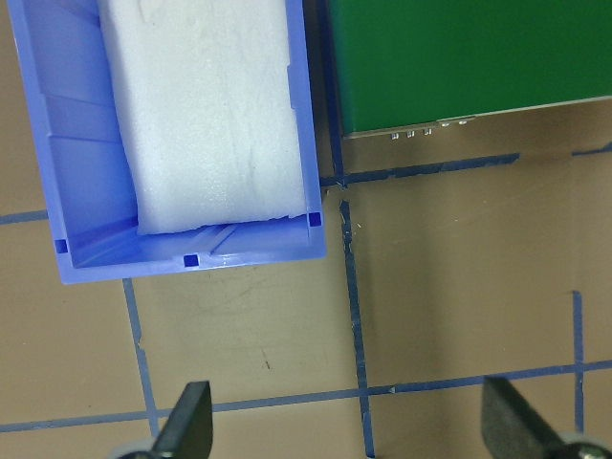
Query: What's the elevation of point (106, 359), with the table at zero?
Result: Its height is 0.000 m.
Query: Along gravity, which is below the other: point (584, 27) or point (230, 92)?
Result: Point (230, 92) is lower.
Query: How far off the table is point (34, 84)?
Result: Its height is 0.135 m.
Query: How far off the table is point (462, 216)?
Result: Its height is 0.000 m.
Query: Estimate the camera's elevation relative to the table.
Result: The camera is at 0.462 m.
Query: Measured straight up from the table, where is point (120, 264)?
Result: It's 0.148 m up.
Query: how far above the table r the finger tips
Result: The drop is 0.313 m.
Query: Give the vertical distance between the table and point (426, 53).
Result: It's 0.077 m up.
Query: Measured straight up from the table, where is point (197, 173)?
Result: It's 0.052 m up.
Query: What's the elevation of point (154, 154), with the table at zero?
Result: Its height is 0.052 m.
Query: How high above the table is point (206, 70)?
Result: It's 0.051 m up.
